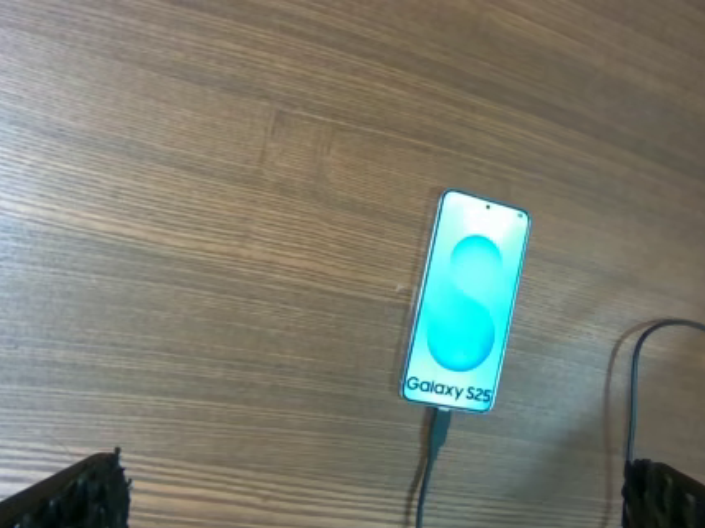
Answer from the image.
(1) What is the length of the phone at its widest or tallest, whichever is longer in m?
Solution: About 0.145 metres.
